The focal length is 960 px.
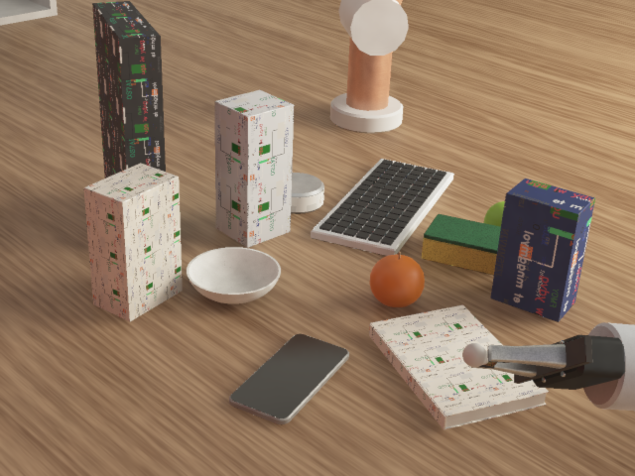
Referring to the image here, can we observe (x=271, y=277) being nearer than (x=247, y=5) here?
Yes

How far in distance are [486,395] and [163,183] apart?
1.501ft

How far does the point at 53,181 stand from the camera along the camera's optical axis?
1.551m

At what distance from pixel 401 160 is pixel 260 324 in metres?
0.578

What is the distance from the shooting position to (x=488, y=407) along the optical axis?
41.53 inches

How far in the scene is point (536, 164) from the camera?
1.693 meters

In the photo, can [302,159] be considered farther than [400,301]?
Yes

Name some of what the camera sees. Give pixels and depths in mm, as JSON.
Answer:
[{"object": "bowl", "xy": [233, 274], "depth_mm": 1304}, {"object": "box", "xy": [129, 87], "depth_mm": 1248}, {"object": "bulb", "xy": [476, 355], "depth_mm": 762}]

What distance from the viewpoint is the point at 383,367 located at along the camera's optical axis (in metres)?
1.138

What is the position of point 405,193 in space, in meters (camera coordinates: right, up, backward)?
(0.139, 0.070, -1.531)

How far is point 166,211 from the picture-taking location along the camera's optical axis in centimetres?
119.4

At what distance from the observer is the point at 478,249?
1331 millimetres

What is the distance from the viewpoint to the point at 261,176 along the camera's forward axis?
4.416 ft

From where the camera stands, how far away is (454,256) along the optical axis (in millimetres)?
1350

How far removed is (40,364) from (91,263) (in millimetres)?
148

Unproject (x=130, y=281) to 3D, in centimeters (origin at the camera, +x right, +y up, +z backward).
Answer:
(-22.8, -5.3, -117.8)

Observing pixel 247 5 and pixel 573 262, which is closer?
pixel 573 262

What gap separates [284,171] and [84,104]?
653 mm
